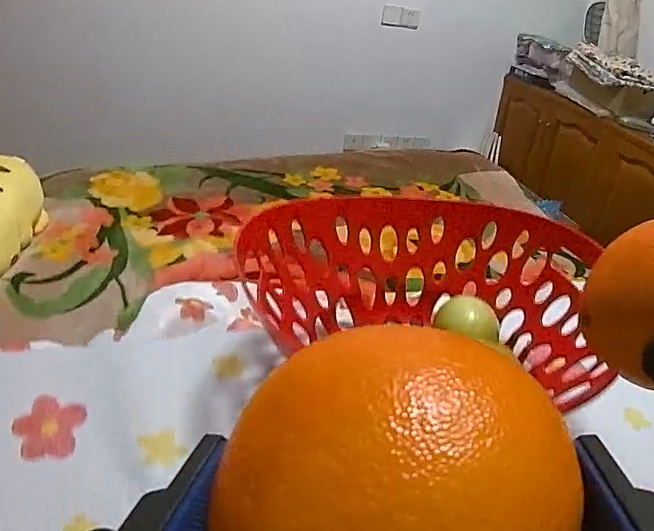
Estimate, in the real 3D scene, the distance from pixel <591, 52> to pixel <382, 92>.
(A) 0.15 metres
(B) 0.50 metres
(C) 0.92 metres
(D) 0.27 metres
(C) 0.92 metres
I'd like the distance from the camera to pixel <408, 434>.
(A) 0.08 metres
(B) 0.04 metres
(A) 0.08 metres
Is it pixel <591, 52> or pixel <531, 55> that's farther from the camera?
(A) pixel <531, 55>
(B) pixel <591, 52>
(A) pixel <531, 55>
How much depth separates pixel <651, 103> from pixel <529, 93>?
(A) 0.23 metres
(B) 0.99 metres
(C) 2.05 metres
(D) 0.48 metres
(D) 0.48 metres
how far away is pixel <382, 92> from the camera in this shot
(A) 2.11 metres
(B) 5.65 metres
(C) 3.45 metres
(A) 2.11 metres
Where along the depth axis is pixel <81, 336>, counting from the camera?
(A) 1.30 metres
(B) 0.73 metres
(B) 0.73 metres
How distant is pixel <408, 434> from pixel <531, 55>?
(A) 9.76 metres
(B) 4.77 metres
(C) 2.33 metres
(C) 2.33 metres
